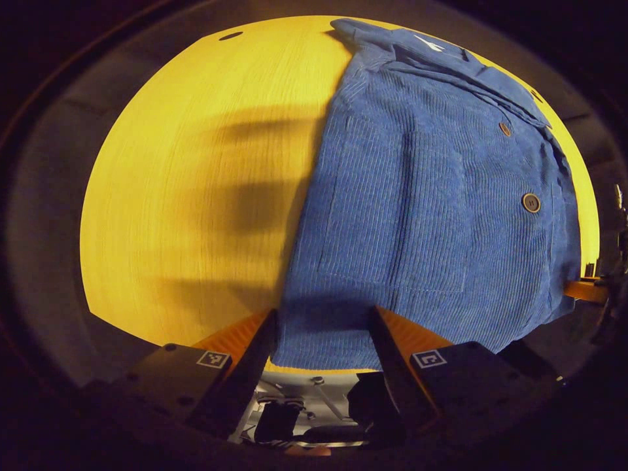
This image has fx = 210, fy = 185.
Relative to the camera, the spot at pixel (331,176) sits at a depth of 145 millimeters.
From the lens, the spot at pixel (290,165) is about 155 millimeters away.
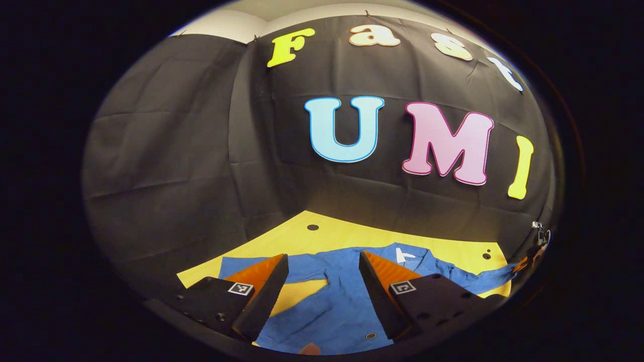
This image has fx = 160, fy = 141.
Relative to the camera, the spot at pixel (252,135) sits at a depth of 789 millimeters.
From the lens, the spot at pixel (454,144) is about 414 millimeters away.
